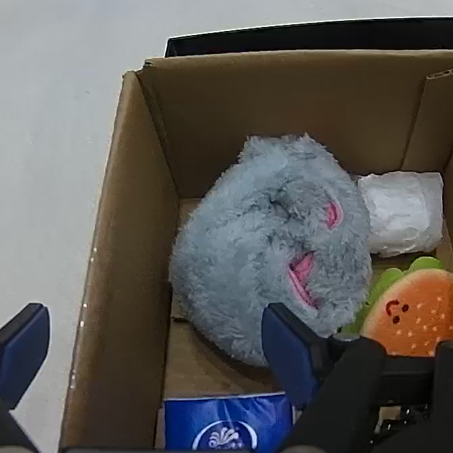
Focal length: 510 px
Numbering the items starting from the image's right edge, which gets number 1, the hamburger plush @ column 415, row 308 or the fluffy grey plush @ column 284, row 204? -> the hamburger plush
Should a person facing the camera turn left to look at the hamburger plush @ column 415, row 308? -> yes
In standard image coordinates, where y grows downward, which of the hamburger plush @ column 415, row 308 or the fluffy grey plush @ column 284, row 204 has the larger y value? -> the hamburger plush
